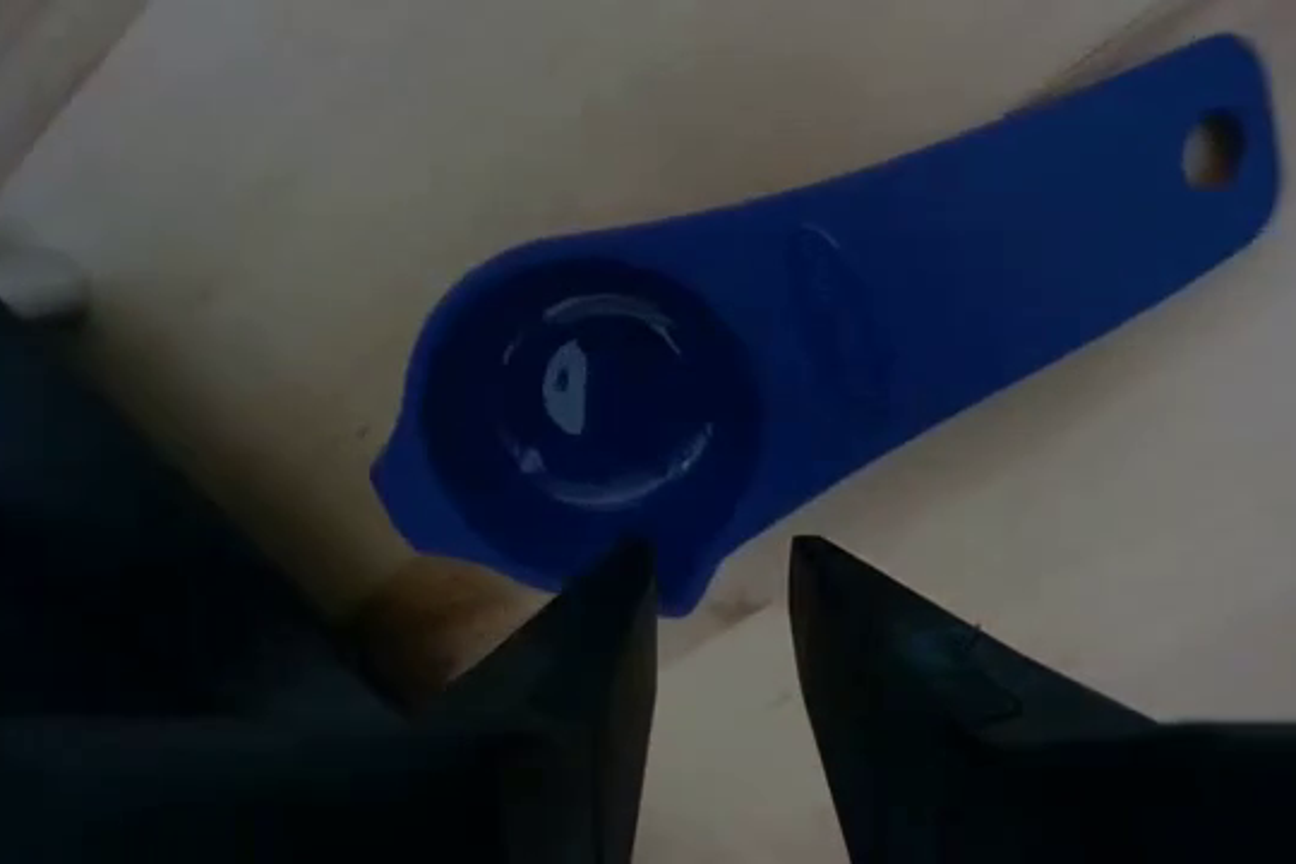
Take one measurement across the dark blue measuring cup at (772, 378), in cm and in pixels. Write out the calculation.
Physical size ≈ 13.3 cm
Opposite edges: (380, 497), (1258, 232)
Apparent size = sqrt((1258 - 380)^2 + (497 - 232)^2) = 917 px
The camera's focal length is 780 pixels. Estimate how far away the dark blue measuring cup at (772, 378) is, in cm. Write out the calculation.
Depth = focal length * physical size / apparent size = 780 * 13.3 / 917 = 11.3 cm
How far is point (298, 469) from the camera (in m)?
0.143
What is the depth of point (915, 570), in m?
0.137
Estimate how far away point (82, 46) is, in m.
0.120
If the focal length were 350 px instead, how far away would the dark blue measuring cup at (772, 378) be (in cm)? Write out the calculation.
Depth = focal length * physical size / apparent size = 350 * 13.3 / 917 = 5.1 cm
